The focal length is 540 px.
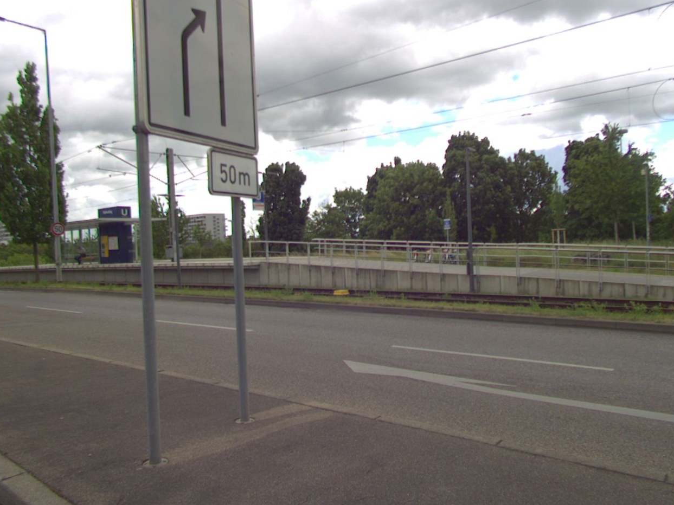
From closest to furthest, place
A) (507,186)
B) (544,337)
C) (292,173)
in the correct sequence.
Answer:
(544,337), (507,186), (292,173)

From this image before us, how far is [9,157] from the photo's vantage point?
82.4 ft

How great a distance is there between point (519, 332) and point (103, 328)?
26.5 feet

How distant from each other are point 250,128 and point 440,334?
5832mm

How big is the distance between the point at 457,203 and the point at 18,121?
3060 centimetres

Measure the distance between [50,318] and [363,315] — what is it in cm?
748

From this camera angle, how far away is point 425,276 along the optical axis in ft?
62.8

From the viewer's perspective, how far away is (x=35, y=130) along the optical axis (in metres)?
25.5

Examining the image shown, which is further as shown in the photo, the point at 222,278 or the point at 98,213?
the point at 98,213

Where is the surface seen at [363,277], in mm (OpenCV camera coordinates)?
(1006, 941, 20740)

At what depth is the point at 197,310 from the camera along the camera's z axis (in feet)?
46.0

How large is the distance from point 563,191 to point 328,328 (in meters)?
34.8

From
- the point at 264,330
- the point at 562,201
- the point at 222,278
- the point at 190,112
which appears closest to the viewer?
the point at 190,112

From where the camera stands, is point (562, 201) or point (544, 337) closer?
point (544, 337)

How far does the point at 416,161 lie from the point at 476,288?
30.6 meters

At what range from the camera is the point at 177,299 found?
1668 centimetres

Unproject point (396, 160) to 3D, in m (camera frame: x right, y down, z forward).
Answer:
(5.67, -8.47, 51.12)

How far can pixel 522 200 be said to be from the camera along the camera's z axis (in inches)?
1842

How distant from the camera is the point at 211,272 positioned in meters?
26.1

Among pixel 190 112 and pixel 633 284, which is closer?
pixel 190 112

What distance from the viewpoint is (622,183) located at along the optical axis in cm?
2988

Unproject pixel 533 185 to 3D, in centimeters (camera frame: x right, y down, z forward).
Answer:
(1678, -555, 4606)

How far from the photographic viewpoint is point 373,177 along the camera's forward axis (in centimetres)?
5156
